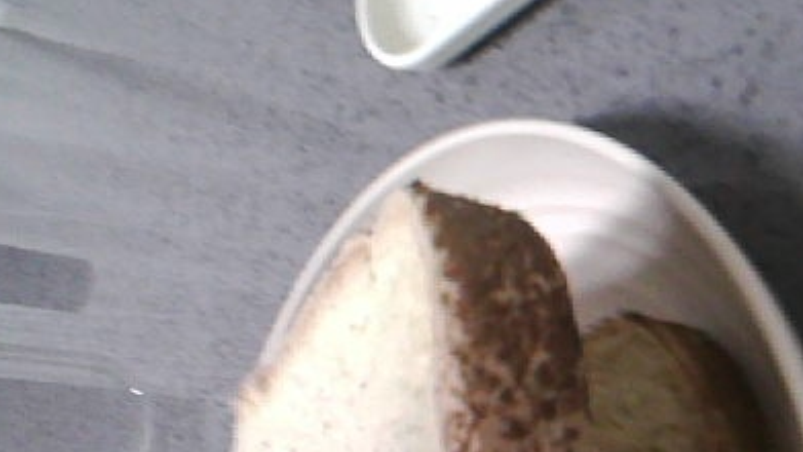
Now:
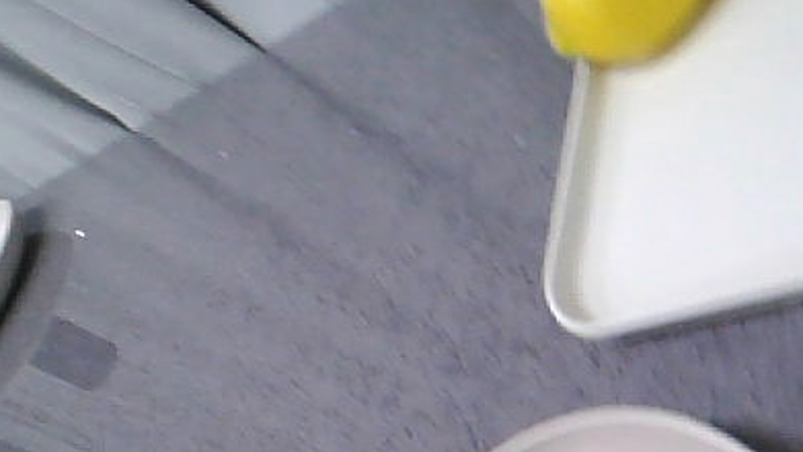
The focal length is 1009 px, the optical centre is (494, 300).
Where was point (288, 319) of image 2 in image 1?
[148, 172]
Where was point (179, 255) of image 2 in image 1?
[51, 143]
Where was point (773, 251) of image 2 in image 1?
out of view
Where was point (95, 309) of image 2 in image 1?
out of view
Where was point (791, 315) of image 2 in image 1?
out of view
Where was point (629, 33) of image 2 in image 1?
out of view
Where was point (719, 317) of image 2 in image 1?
out of view
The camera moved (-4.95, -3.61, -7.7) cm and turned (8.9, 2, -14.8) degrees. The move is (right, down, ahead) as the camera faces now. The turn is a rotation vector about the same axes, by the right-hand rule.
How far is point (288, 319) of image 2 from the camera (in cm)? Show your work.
Match in image 1: (148, 172)
Lens distortion: small
Without the rotation = (148, 172) rotated by (-8.9, -2, 14.8) degrees = (138, 239)
Disparity in x = 138 - 288 = -150 px
Pixels from centre = 138 - 494 = -356 px
Depth = (focal length * move right - pixels from centre * move ahead) / disparity = (1009 * (-4.95) - (-356) * (-7.7)) / (-150) = (-4994.55 - 2741.2) / (-150) = -7735.75 / (-150) = 51.6 cm
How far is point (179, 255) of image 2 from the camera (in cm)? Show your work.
Match in image 1: (51, 143)
Lens distortion: small
Without the rotation = (51, 143) rotated by (-8.9, -2, 14.8) degrees = (53, 187)
Disparity in x = 53 - 179 = -126 px
Pixels from centre = 53 - 494 = -441 px
Depth = (focal length * move right - pixels from centre * move ahead) / disparity = (1009 * (-4.95) - (-441) * (-7.7)) / (-126) = (-4994.55 - 3395.7) / (-126) = -8390.25 / (-126) = 66.6 cm
